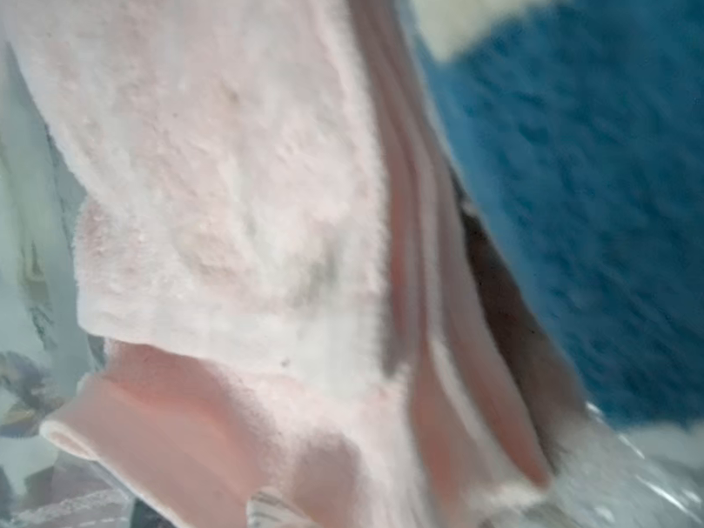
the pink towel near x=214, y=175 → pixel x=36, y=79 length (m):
0.070
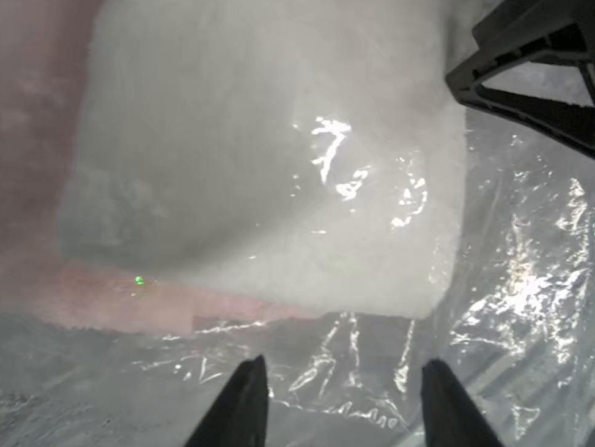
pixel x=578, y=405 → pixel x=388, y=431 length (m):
0.146
